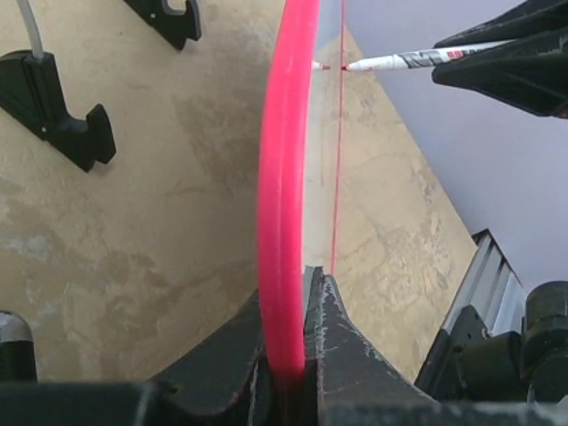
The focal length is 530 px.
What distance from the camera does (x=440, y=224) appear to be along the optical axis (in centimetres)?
65.0

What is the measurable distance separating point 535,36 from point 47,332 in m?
0.293

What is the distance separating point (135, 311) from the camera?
0.964 feet

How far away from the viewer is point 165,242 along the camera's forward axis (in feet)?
1.079

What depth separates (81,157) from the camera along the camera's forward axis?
0.303 m

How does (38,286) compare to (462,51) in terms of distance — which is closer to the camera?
(38,286)

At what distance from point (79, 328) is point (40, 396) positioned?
242mm

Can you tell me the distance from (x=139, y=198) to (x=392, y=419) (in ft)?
1.000

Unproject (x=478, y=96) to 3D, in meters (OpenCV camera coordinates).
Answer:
(0.259, -0.155, 0.685)

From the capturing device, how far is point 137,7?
0.395 metres

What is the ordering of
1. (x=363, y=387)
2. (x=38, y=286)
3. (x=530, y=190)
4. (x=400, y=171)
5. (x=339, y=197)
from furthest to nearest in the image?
(x=530, y=190) > (x=400, y=171) > (x=339, y=197) > (x=38, y=286) > (x=363, y=387)

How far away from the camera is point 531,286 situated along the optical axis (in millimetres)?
744

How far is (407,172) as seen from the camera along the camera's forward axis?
0.645 meters

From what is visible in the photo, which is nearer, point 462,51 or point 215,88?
point 462,51

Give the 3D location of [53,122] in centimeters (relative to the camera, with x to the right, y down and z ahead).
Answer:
(-12.2, -4.8, 29.1)

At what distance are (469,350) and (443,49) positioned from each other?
0.301 m

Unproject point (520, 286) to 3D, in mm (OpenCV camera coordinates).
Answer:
(344, 106, 749)

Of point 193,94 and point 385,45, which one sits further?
point 385,45

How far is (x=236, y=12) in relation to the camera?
0.505 m

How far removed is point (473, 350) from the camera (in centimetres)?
48.6

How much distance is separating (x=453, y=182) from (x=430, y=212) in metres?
0.125

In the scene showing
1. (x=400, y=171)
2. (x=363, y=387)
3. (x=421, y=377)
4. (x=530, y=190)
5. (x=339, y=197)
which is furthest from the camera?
(x=530, y=190)

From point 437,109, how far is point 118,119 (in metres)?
0.497
